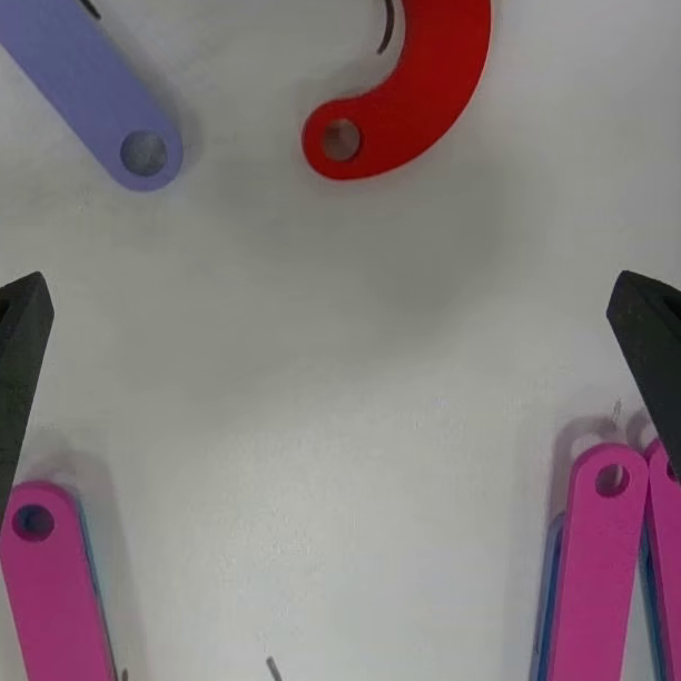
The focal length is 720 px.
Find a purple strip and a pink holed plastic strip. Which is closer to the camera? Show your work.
Purple strip: at (25, 1), depth ≈ 14.9 cm
Pink holed plastic strip: at (53, 600), depth ≈ 17.5 cm
Depths: 14.9 < 17.5
Closer: purple strip
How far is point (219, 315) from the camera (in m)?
0.175
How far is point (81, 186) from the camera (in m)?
0.165
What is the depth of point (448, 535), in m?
0.195
